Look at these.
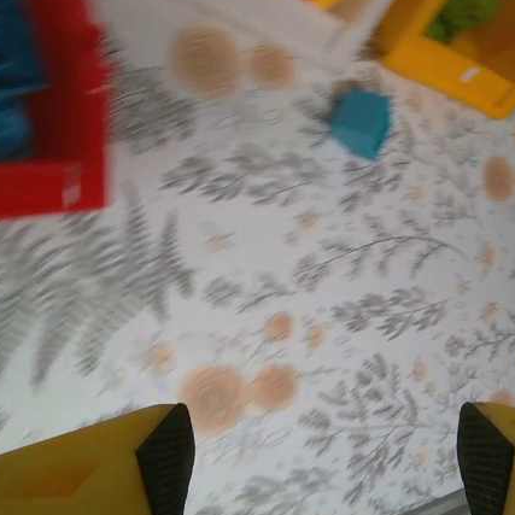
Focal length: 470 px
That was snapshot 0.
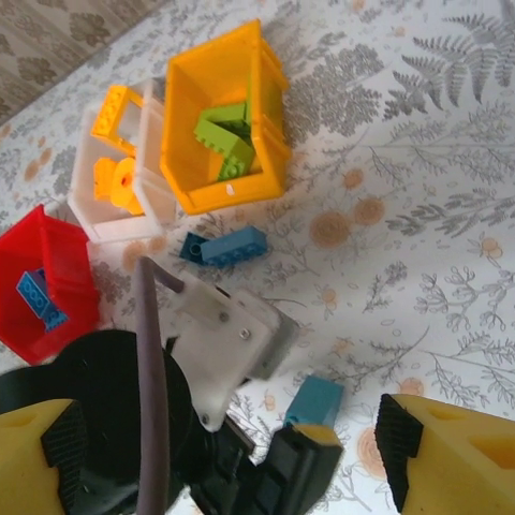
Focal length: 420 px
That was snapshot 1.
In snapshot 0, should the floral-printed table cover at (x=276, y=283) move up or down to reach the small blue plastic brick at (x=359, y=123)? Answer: up
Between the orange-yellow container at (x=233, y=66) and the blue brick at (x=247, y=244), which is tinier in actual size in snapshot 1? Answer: blue brick
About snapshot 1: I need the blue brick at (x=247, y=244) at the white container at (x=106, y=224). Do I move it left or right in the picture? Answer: left
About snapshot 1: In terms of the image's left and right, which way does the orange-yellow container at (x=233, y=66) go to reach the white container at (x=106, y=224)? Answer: left
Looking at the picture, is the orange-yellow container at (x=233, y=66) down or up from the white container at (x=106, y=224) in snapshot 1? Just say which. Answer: up
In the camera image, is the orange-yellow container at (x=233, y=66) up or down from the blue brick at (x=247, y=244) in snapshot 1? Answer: up
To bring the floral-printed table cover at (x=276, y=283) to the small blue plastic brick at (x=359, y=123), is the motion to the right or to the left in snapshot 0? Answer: right
